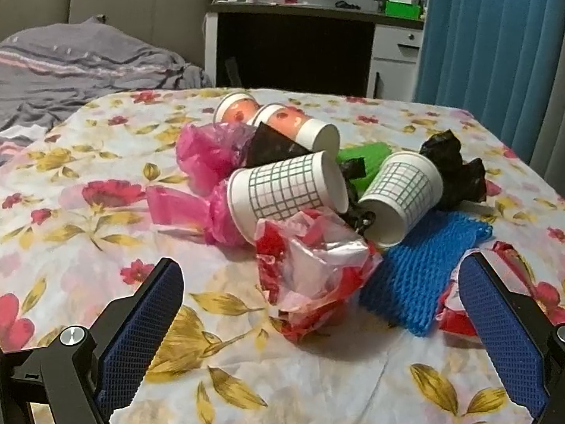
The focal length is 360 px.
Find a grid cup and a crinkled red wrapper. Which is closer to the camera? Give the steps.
Grid cup: pixel (289, 188), depth: about 26.2 cm
Crinkled red wrapper: pixel (313, 277), depth: about 20.3 cm
Depths: 20.3 < 26.2
Answer: crinkled red wrapper
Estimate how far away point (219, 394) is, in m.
0.171
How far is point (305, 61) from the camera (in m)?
1.673
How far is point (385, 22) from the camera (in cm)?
143.4
